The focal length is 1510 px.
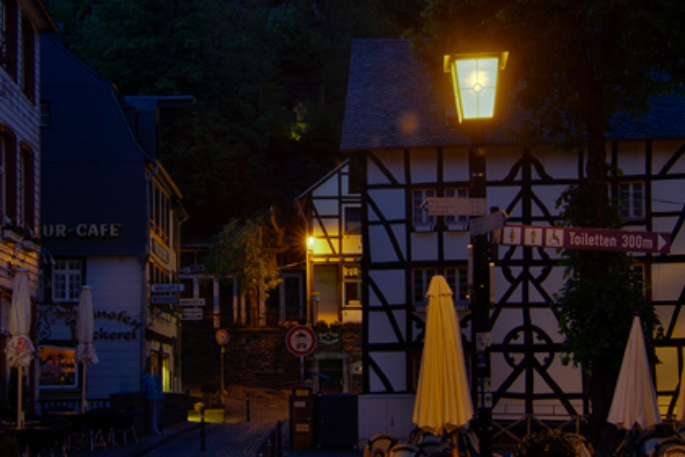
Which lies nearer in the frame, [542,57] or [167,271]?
[542,57]

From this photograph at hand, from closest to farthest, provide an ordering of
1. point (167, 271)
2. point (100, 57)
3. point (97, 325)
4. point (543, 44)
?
point (543, 44) < point (97, 325) < point (167, 271) < point (100, 57)

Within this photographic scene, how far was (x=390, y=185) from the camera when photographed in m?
35.8

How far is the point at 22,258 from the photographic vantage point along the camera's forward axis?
105ft

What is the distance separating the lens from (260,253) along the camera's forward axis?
62.3m

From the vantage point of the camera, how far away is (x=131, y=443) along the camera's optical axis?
111 ft

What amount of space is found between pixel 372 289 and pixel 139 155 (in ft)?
44.6

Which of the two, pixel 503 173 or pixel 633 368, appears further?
pixel 503 173

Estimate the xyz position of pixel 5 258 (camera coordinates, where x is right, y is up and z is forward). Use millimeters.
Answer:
(-6700, -599, 30028)

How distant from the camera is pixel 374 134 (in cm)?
3571

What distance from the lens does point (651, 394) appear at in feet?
65.3

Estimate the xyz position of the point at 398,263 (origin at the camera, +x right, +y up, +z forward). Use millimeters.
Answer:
(1316, -815, 35628)

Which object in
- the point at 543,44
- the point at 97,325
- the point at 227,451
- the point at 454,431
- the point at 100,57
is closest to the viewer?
the point at 454,431

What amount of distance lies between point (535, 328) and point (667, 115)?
6.09 metres

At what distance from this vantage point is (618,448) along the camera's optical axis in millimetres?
21529

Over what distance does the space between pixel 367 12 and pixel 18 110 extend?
31.2m

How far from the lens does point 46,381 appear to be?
42800 mm

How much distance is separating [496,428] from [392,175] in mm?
7910

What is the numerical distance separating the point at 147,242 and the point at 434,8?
23.1 metres

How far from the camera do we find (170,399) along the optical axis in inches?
1747

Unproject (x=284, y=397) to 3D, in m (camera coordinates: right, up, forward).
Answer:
(-2.17, -6.29, 56.87)

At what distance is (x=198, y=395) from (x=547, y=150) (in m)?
25.6

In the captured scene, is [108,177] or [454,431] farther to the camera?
[108,177]
